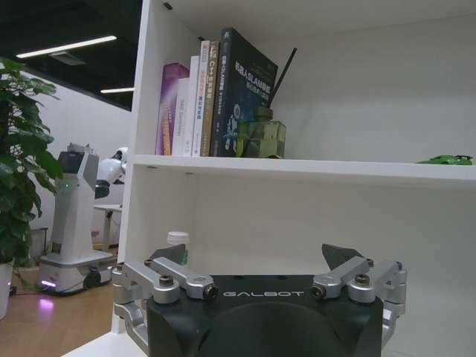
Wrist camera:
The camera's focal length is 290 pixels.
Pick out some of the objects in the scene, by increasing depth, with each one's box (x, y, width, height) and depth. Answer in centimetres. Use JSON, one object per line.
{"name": "green toy car", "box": [418, 155, 54, 10], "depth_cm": 41.6}
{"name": "brown book", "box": [200, 41, 19, 115], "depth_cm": 56.7}
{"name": "white book", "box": [192, 41, 18, 116], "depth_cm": 57.7}
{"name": "green glass bottle", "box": [237, 107, 49, 51], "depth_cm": 57.7}
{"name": "white book", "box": [183, 56, 16, 100], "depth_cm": 58.2}
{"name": "white book", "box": [172, 78, 17, 78], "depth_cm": 59.4}
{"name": "dark blue book", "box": [210, 28, 67, 129], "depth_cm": 61.3}
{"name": "purple book", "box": [155, 63, 34, 92], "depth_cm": 61.4}
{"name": "green potted plant", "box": [0, 59, 62, 260], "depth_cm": 204.6}
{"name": "white robot", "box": [39, 144, 88, 151], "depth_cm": 249.3}
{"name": "white table", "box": [94, 205, 28, 46], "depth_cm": 331.4}

